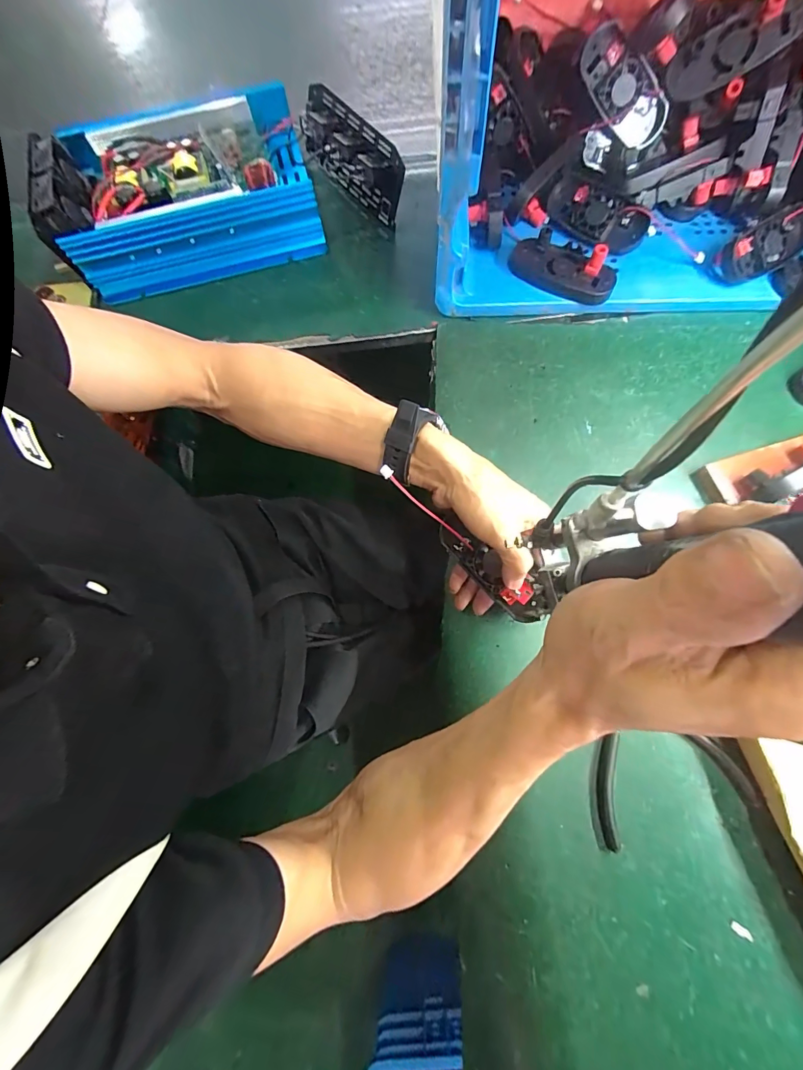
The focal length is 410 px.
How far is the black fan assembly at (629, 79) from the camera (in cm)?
45.3
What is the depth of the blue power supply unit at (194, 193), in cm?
51.6
